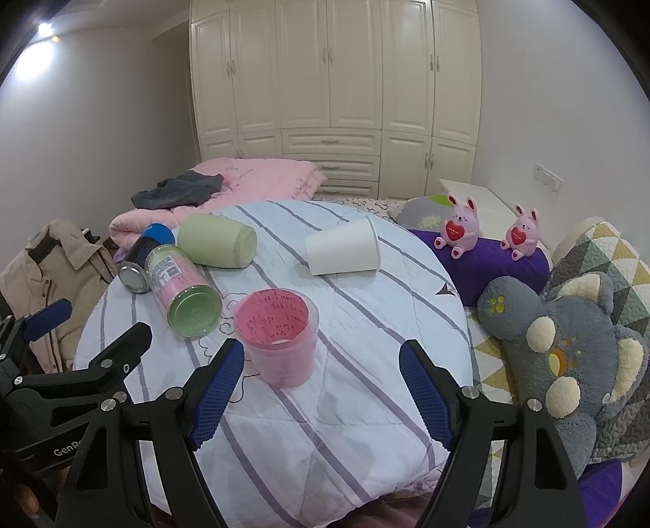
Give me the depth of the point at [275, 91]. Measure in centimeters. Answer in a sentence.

Measured from the camera, the point at [275, 91] is 155.8 cm away.

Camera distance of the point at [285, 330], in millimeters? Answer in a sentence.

The depth of the point at [285, 330] is 232 mm.

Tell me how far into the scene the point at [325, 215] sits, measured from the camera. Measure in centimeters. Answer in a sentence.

In camera coordinates, the point at [325, 215] has a depth of 46.9 cm.

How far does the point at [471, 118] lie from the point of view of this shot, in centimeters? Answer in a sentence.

The distance between the lens and the point at [471, 118] is 139.9 cm.

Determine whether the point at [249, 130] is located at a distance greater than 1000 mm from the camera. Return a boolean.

True

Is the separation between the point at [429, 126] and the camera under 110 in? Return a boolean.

True

